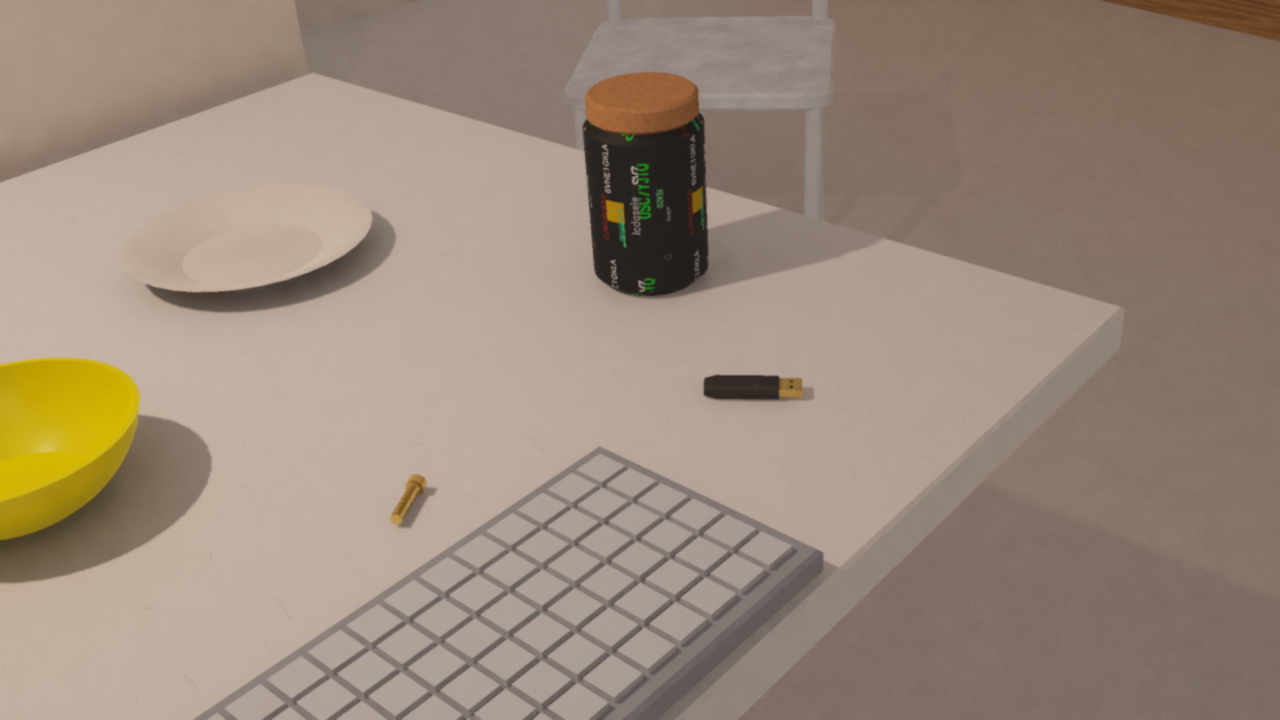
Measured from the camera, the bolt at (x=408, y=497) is 619 millimetres away.
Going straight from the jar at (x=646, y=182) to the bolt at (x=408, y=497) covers 235 millimetres.
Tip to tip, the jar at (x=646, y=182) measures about 130 millimetres.
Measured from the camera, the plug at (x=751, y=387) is 682 millimetres away.
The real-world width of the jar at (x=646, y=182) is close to 68 millimetres.
